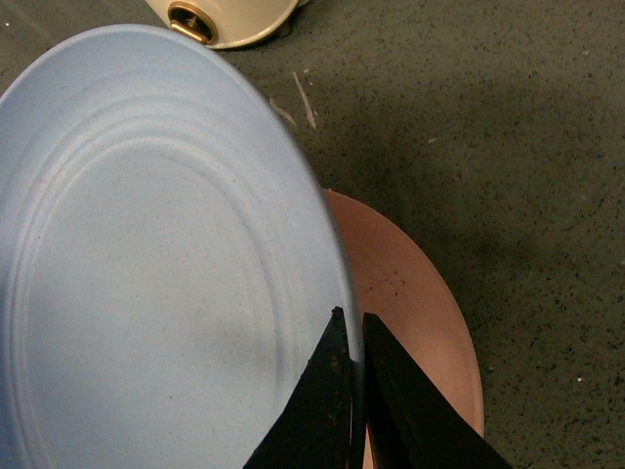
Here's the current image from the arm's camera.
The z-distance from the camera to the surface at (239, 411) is 4.9 inches.
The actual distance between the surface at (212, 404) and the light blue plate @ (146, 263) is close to 2.2 inches.
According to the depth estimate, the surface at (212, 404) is 5.1 inches from the camera.
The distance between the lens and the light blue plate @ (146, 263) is 5.7 inches.
